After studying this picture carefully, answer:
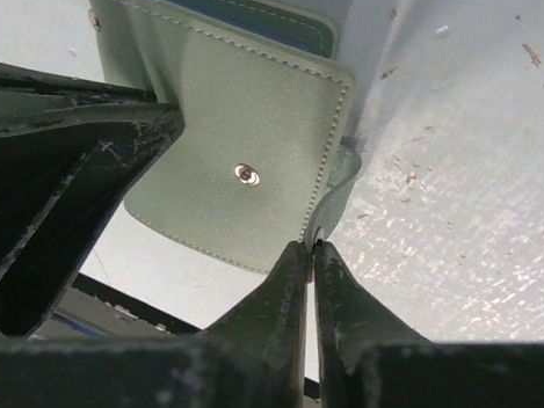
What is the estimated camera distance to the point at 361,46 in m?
0.135

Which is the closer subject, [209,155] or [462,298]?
[209,155]

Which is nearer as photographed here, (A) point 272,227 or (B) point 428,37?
(B) point 428,37

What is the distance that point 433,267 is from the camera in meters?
0.191

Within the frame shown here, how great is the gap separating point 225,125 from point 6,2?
0.289 feet

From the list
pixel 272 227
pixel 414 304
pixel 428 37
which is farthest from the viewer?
pixel 414 304

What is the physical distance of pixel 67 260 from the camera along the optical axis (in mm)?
140

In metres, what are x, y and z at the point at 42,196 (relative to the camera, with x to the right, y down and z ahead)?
(-0.055, -0.002, 0.124)

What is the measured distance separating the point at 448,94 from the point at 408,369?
118 mm

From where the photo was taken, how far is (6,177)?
0.385 ft

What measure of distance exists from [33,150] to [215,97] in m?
0.051

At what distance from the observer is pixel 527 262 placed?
0.171 meters

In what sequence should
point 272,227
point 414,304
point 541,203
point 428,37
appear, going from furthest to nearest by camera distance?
point 414,304
point 272,227
point 541,203
point 428,37

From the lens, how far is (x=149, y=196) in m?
0.195

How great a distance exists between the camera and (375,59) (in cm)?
13.6

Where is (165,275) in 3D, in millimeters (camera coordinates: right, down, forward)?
(-57, 38, 274)

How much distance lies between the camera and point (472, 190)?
0.157m

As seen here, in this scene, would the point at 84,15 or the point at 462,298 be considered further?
the point at 462,298

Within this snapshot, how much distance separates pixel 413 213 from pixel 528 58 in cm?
6.9

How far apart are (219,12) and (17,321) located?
9.6 cm

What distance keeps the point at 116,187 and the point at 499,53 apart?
0.370 feet

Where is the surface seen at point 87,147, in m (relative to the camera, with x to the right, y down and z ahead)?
(-0.047, -0.015, 0.132)

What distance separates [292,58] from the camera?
12.8 cm
